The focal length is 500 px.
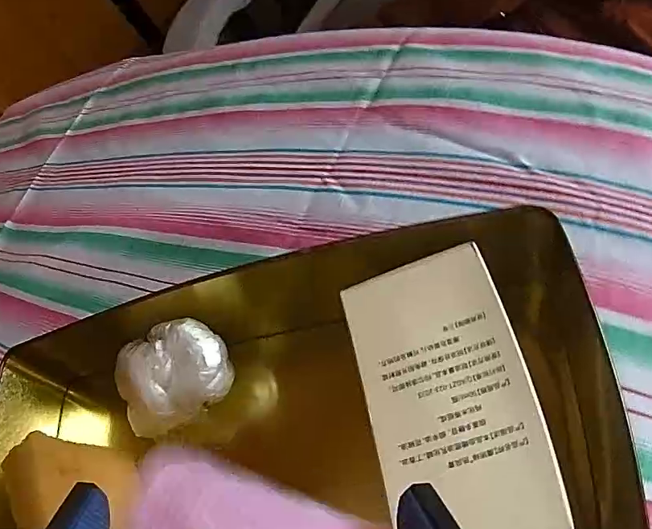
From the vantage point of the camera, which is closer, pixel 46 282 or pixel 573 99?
pixel 573 99

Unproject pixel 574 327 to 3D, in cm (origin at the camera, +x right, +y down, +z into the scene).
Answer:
(8.5, 1.8, 15.2)

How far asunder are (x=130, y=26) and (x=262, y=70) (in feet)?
2.691

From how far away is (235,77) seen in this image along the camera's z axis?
38.0 centimetres

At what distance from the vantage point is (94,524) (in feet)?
0.295

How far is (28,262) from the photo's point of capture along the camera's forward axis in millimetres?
353

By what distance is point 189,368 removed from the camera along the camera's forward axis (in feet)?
0.650

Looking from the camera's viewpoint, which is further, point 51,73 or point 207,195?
point 51,73

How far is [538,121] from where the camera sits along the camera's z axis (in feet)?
0.825

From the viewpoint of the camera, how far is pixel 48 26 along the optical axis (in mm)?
798

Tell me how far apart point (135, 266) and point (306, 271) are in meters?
0.154

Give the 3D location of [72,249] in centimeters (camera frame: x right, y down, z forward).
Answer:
(-18.7, -1.7, 33.5)

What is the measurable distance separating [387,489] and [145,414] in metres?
0.125

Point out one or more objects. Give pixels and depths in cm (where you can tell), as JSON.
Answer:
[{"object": "crumpled clear plastic ball", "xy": [175, 372]}, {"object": "cream printed box", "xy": [457, 387], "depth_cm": 13.6}, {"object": "gold tray", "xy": [577, 307], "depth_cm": 14.5}]

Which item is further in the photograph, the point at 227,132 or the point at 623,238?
the point at 227,132

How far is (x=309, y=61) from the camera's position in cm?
35.4

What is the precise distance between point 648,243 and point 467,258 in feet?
0.362

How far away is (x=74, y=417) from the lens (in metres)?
0.249
